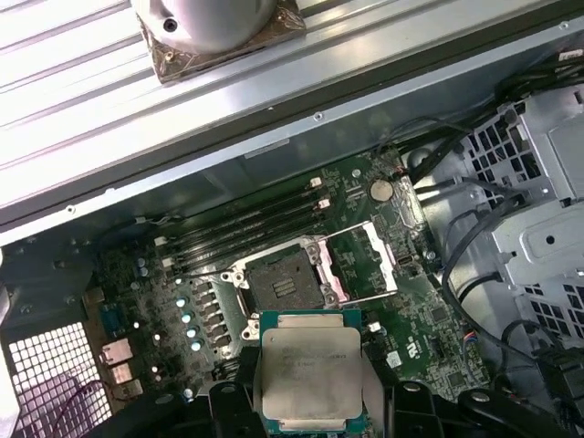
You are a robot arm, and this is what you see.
Q: depth from camera for the cpu cover at pixel (358,263)
A: 329 mm
Q: Check: the surface at (487,51) nearer than 120 mm to camera? (Y/N)
A: N
Q: Which is farther away in this picture, the surface at (516,44) or the surface at (364,297)?
A: the surface at (364,297)
Q: Please tell me the depth of the surface at (519,362) as seen from the camera.
A: 316 mm
Q: What is the depth value of the surface at (281,230)?
A: 331 mm
Q: Can you tell me whether the surface at (109,402) or the surface at (50,251) is closer to the camera?
A: the surface at (50,251)
Q: What is the Euclidean distance between the surface at (516,44) and the surface at (109,402)?
A: 369 mm
